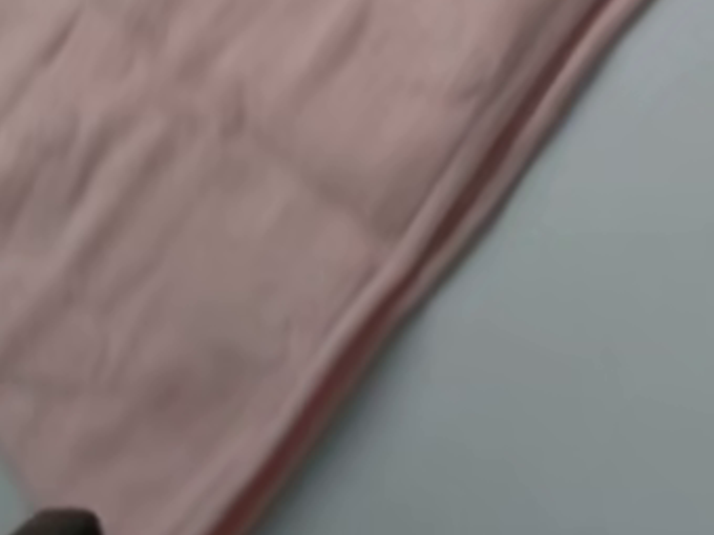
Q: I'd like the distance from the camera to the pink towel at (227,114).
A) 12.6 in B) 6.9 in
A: A) 12.6 in
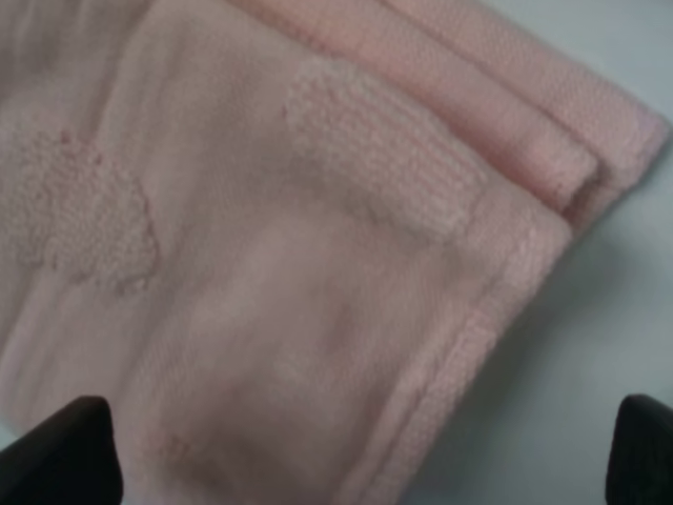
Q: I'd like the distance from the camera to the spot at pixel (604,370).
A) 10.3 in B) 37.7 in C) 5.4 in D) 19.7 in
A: C) 5.4 in
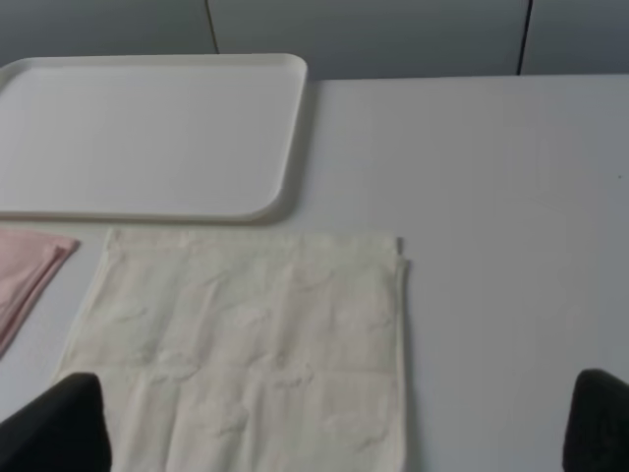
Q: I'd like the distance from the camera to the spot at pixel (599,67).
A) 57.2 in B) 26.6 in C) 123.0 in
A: B) 26.6 in
